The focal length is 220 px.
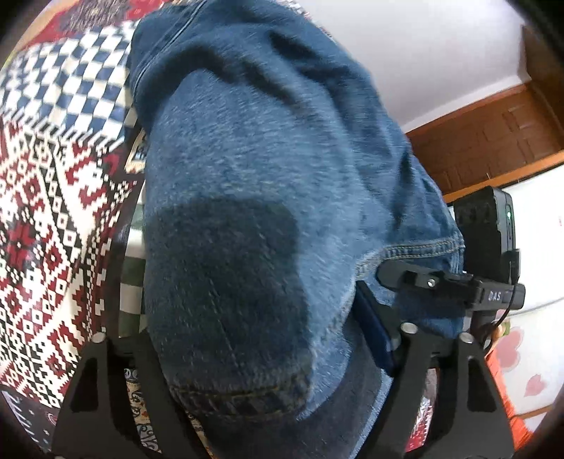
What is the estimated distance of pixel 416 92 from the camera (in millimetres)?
1343

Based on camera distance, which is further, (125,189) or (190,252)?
(125,189)

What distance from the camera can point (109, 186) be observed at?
0.09 metres

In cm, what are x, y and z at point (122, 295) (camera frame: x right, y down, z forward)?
(-7.7, 3.2, 7.9)

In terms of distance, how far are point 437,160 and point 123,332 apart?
2.22 metres

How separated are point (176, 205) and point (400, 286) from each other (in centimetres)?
12.2

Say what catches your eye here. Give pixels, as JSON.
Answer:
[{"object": "wooden door", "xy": [494, 141]}]

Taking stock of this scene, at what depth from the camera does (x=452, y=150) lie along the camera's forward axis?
56.37 inches

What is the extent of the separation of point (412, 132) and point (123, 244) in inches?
94.78

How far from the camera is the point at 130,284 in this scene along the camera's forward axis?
8.3 centimetres

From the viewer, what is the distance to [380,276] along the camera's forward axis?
0.12 meters

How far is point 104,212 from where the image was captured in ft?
0.26

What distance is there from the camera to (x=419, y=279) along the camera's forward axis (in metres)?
0.10

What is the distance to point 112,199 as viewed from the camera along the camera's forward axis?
84mm

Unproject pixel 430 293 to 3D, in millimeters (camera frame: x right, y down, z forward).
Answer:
(83, 37, 98)

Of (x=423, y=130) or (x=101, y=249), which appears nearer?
(x=101, y=249)

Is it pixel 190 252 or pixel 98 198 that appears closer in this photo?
pixel 190 252
